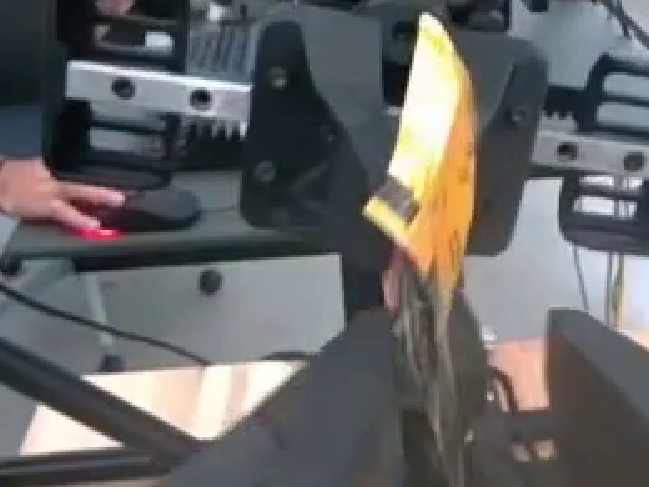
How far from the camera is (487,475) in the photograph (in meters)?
0.638

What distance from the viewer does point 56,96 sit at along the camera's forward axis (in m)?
0.223

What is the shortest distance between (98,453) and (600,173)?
0.576m

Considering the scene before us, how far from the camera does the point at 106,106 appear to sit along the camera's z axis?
233 millimetres

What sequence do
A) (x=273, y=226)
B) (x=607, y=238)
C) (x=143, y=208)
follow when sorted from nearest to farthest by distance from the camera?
(x=273, y=226)
(x=607, y=238)
(x=143, y=208)

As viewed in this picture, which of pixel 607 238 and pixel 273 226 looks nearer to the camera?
pixel 273 226

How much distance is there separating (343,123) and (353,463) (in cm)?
11.9

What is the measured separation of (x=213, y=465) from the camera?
0.066 meters

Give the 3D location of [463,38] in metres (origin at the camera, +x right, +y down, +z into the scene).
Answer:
(0.035, -0.052, 0.200)

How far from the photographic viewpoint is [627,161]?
0.230m

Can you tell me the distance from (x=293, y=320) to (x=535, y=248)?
2.441ft

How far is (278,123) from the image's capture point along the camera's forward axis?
0.681ft

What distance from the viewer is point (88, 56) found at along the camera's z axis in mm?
225

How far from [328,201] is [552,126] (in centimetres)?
8.2

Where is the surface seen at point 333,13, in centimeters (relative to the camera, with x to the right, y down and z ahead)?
(0.3, -5.7, 20.0)

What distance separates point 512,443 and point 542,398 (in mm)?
71

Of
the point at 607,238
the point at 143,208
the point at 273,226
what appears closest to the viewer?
the point at 273,226

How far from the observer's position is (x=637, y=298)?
2170 mm

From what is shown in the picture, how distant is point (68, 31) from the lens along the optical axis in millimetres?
221

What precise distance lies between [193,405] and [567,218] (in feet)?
1.896

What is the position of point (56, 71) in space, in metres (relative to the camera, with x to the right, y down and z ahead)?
(-0.071, -0.046, 0.221)

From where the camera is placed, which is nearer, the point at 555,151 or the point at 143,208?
the point at 555,151
